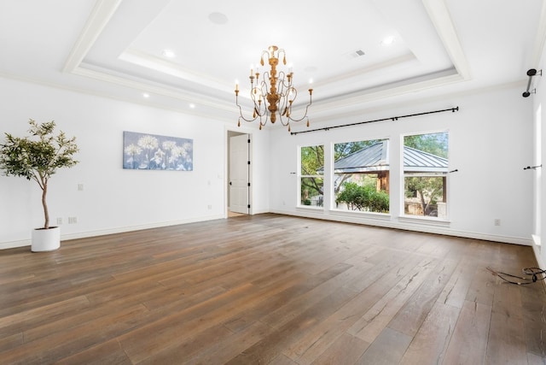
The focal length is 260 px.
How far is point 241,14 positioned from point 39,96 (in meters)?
3.66

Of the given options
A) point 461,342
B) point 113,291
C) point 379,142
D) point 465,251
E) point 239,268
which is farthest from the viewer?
point 379,142

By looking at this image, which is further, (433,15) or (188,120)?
(188,120)

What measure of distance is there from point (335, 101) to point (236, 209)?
4427 millimetres

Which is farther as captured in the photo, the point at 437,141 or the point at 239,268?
the point at 437,141

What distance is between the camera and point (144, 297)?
2354 mm

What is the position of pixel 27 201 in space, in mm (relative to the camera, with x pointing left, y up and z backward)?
(3873, -296, -4117)

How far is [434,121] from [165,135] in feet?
18.1

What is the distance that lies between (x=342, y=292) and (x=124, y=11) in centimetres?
350

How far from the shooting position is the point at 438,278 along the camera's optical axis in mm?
2811

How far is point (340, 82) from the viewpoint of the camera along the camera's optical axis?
16.2 ft

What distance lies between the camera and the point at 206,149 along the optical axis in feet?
21.1

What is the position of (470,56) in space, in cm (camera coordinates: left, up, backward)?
(-258, 164, -341)

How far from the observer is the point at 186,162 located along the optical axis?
6027 mm

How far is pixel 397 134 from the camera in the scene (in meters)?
5.48

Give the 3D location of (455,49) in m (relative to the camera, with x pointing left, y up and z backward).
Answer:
(-2.22, 1.62, -3.17)

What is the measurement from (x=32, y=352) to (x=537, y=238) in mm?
5505

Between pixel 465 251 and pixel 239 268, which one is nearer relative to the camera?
pixel 239 268

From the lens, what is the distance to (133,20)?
2.80 metres

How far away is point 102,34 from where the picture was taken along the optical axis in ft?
10.1

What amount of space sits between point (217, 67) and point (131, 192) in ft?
9.76

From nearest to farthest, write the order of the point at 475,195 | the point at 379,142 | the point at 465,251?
1. the point at 465,251
2. the point at 475,195
3. the point at 379,142

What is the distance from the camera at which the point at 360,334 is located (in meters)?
1.80
